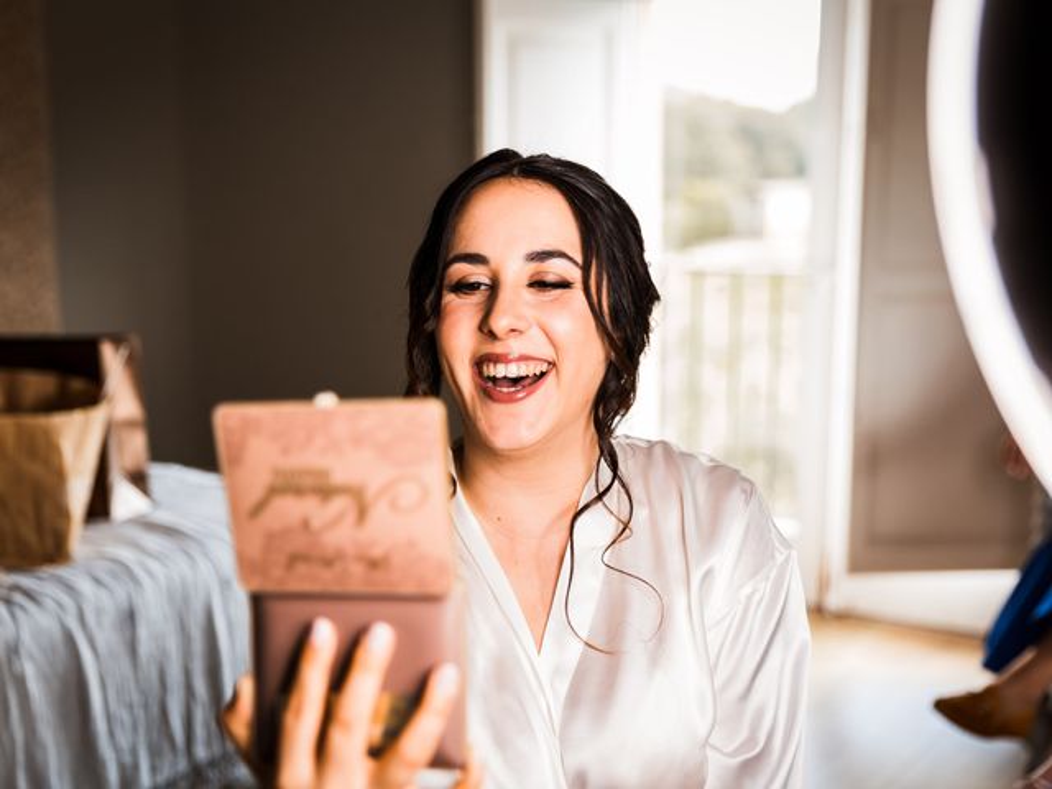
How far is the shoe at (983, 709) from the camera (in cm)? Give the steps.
Edge pixels: (933, 704), (1038, 717)
True size across the view ≈ 18.5 cm
Apparent size = √((1038 - 933)² + (717 - 704)²) = 106 px
Focal length ≈ 980 px
Depth = focal length × true size / apparent size = 980 × 18.5 / 106 = 171.0 cm
